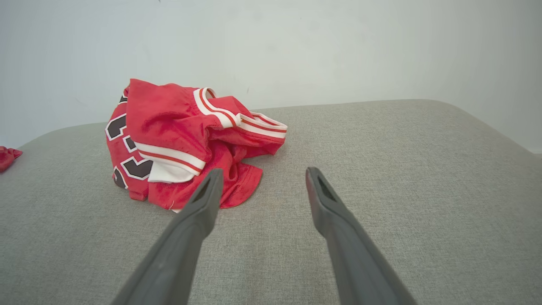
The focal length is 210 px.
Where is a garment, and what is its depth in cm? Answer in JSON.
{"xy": [181, 131], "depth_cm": 21.0}
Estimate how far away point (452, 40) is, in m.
0.490
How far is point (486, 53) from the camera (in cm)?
49.5
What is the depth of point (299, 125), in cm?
36.2
